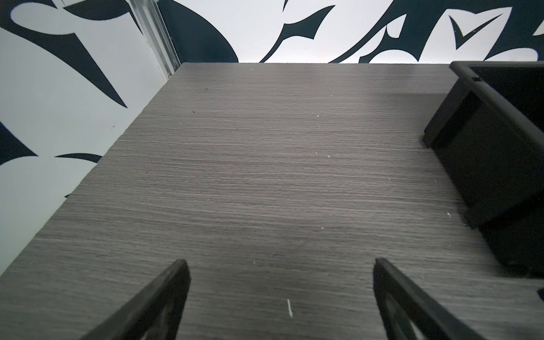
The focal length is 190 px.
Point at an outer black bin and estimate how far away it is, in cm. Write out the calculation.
Location: (484, 135)
Endpoints: (483, 62), (483, 235)
Size in the image = 235 − 62 = 173 px
Real size ≈ 15.2 cm
Distance from the camera = focal length × real size / size in the image = 190 × 15.2 / 173 = 16.7 cm
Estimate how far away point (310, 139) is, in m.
0.245
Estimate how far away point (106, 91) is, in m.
0.316
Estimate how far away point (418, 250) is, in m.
0.156
